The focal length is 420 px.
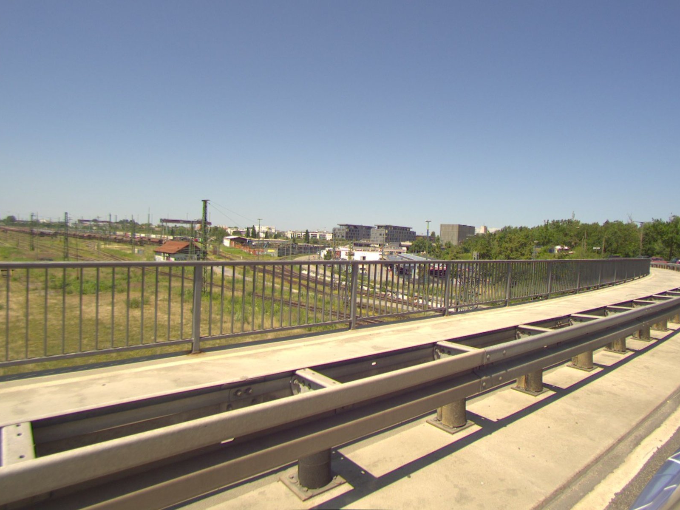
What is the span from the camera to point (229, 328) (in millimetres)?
43220

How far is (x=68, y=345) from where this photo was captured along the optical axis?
113 ft

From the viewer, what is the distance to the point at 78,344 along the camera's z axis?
115 ft

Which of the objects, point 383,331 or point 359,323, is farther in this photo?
point 359,323

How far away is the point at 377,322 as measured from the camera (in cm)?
5099

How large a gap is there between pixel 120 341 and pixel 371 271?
120 feet

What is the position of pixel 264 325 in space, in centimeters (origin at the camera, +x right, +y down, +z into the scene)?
(-791, 714, 4445)

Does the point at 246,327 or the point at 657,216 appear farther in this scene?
the point at 657,216

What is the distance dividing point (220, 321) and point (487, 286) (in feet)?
137

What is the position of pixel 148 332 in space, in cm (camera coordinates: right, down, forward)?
(-1815, 704, 4011)

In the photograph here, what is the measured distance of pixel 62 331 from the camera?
39342mm

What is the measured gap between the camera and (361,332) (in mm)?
40491

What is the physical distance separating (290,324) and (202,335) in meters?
9.54

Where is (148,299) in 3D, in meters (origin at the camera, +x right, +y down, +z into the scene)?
(-24.63, 5.46, 54.53)

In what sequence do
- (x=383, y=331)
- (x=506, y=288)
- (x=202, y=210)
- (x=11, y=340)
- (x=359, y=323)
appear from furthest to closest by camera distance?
(x=202, y=210) → (x=359, y=323) → (x=383, y=331) → (x=11, y=340) → (x=506, y=288)

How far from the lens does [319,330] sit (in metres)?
43.8

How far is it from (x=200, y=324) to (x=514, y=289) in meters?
40.6

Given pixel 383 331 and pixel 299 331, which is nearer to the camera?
pixel 299 331

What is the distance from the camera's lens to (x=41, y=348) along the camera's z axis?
110 ft

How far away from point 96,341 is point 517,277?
121 ft

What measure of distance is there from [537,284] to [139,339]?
117 feet

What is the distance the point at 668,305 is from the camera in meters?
6.35

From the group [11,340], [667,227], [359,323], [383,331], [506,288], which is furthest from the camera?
[667,227]
